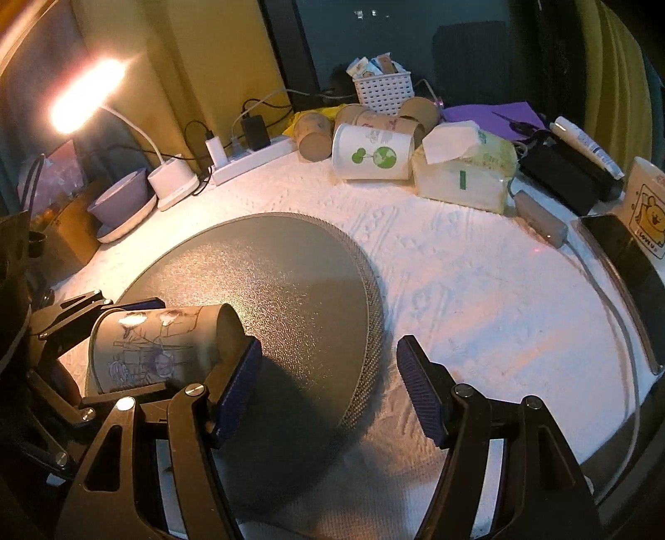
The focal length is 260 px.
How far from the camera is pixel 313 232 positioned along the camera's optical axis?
23.4cm

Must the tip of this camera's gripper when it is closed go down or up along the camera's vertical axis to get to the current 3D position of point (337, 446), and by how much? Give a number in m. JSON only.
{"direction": "down", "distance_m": 0.051}

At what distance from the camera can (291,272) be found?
203mm

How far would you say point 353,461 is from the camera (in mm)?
100

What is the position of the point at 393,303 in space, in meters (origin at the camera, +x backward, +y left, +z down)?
(-0.162, -0.042, 0.021)

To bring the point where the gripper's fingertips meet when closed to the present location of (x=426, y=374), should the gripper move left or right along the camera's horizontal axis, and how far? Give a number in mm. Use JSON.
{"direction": "right", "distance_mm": 34}

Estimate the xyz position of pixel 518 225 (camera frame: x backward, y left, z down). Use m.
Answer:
(-0.177, -0.166, -0.041)

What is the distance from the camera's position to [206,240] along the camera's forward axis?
28.0 centimetres

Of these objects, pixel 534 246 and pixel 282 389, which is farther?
pixel 534 246

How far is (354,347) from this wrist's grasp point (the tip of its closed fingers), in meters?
0.02

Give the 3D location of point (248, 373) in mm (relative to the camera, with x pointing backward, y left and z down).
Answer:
(-97, 33, 42)

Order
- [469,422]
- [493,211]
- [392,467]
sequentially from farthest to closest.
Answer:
[493,211] > [392,467] > [469,422]

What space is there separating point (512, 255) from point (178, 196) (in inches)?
20.77

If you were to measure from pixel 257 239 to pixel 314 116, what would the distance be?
0.26m

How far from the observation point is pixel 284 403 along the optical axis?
128 mm

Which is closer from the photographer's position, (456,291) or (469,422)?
(469,422)

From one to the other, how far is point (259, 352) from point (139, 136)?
0.55 metres

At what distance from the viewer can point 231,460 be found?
0.11 metres

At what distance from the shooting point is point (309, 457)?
10.4 cm

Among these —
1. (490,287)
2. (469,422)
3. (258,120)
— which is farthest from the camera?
(258,120)

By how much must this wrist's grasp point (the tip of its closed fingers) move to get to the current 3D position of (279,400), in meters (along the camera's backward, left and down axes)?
(-0.001, 0.029, 0.036)

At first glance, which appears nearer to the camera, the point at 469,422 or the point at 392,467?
the point at 469,422

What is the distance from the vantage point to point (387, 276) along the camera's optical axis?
179 millimetres

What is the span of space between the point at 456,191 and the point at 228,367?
0.22 m

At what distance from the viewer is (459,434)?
0.176ft

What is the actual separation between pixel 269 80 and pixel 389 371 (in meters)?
0.52

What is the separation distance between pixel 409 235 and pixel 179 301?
0.709 ft
